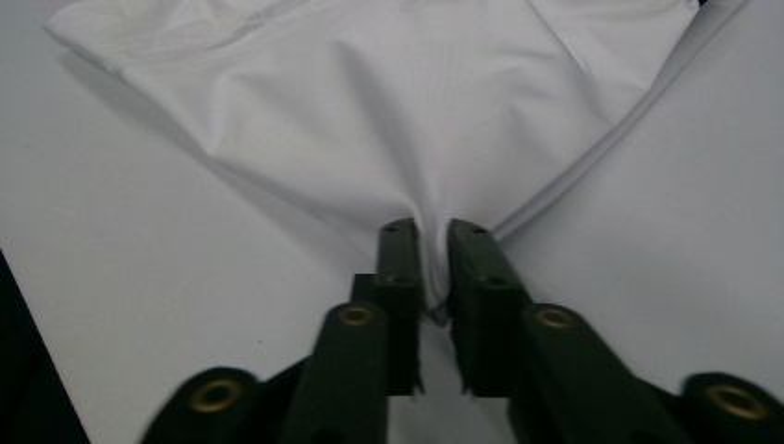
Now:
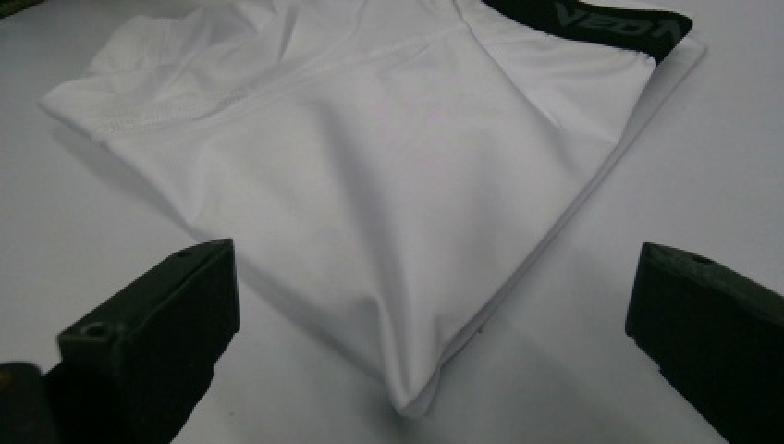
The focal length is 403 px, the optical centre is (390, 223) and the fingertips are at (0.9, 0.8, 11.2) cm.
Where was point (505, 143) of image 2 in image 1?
[533, 86]
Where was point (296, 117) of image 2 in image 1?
[318, 49]
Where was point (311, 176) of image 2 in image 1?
[336, 111]
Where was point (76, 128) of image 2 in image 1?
[87, 54]
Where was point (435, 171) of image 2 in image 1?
[460, 111]
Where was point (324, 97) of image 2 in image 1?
[346, 29]
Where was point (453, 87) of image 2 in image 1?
[482, 25]
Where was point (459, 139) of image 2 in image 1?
[486, 80]
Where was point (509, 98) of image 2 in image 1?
[539, 39]
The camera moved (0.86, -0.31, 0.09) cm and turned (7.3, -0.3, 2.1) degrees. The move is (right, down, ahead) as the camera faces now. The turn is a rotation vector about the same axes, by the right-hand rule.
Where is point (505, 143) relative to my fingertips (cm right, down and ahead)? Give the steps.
Same point in image 1: (533, 86)
Lens distortion: small
Without the rotation = (533, 86) rotated by (-7.3, 0.3, -2.1) degrees = (526, 136)
Disparity in x = 526 - 505 = 21 px
Pixels from centre = 526 - 390 = 136 px
Depth = (focal length × move right - pixels from centre × move ahead) / disparity = (403 × 0.86 - 136 × 0.09) / 21 = (346.58 - 12.24) / 21 = 334.34 / 21 = 15.9 cm
Right of the camera = (x - centre x) × depth / focal length = (505 - 390) × 15.9 / 403 = 4.5 cm
Down from the camera = (y - centre y) × depth / focal length = (143 - 223) × 15.9 / 403 = -3.2 cm
From the fingertips = (right, down, depth) - fingertips = (4.5, -3.2, 15.9) - (0.9, 0.8, 11.2) = (3.6, -4.0, 4.7) cm
Between the fingers? no
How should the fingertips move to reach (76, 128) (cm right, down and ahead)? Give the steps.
Same point in image 1: (87, 54)
Lens distortion: small
Without the rotation = (87, 54) rotated by (-7.3, 0.3, -2.1) degrees = (98, 123)
Disparity in x = 98 - 76 = 22 px
Pixels from centre = 98 - 390 = -292 px
Depth = (focal length × move right - pixels from centre × move ahead) / disparity = (403 × 0.86 - (-292) × 0.09) / 22 = (346.58 - (-26.28)) / 22 = 372.86 / 22 = 16.9 cm
Right of the camera ≈ -13.3 cm
Down from the camera ≈ -4.0 cm
From the fingertips = (right, down, depth) - fingertips = (-13.3, -4.0, 16.9) - (0.9, 0.8, 11.2) = (-14.2, -4.8, 5.7) cm
Between the fingers? no
